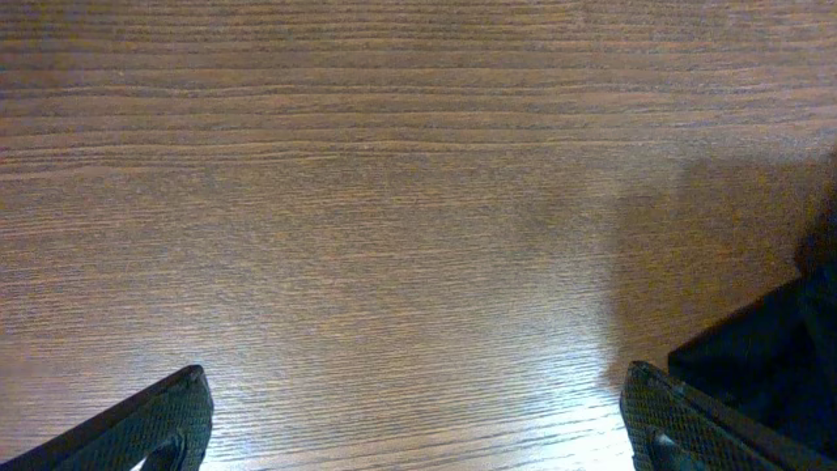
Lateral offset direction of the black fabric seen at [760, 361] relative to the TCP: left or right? right
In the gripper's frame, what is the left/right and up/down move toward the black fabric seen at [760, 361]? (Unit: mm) right: 189; down: 92
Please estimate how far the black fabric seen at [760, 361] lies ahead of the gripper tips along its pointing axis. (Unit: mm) 108
